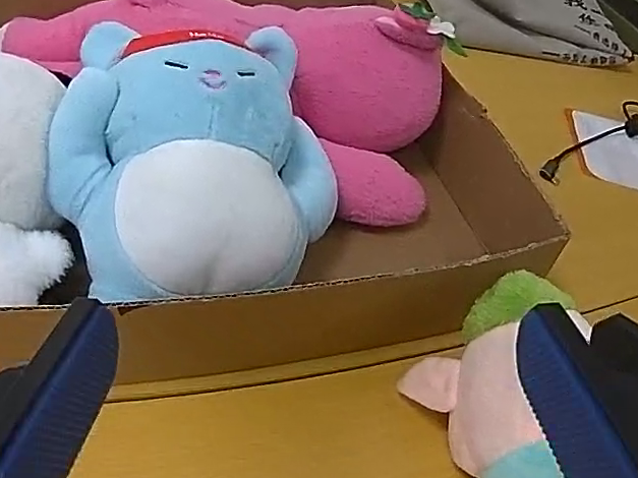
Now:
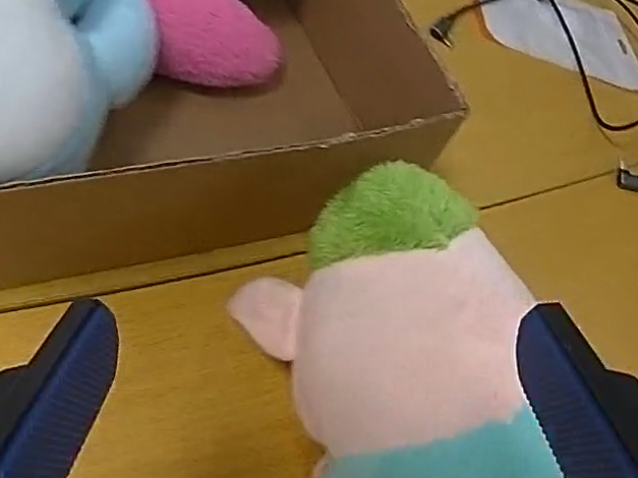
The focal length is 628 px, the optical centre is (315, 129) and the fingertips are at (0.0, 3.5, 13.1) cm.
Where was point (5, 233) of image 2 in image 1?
[244, 326]
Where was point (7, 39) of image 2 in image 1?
[246, 193]
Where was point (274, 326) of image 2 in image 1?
[438, 390]
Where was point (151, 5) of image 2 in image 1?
[331, 166]
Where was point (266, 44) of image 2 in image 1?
[415, 192]
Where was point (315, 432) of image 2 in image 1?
[471, 459]
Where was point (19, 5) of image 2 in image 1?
[252, 169]
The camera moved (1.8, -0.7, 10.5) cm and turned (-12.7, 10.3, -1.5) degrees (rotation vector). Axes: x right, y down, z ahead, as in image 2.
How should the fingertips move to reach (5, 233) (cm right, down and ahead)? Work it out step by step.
Match in image 1: (244, 326)
Lens distortion: too large to triangulate
Depth ≈ 19.9 cm
Right of the camera ≈ -10.9 cm
Down from the camera ≈ 3.6 cm
From the fingertips = (right, down, depth) - fingertips = (-10.9, 3.6, 19.9) - (0.0, 3.5, 13.1) = (-10.9, 0.1, 6.8) cm
Would closing now pinch that exact spot? no
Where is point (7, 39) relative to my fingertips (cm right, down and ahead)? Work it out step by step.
Match in image 1: (246, 193)
Lens distortion: too large to triangulate
Depth ≈ 20.2 cm
Right of the camera ≈ -10.9 cm
Down from the camera ≈ -3.2 cm
From the fingertips = (right, down, depth) - fingertips = (-10.9, -3.2, 20.2) - (0.0, 3.5, 13.1) = (-10.9, -6.7, 7.1) cm
Would closing now pinch that exact spot? no
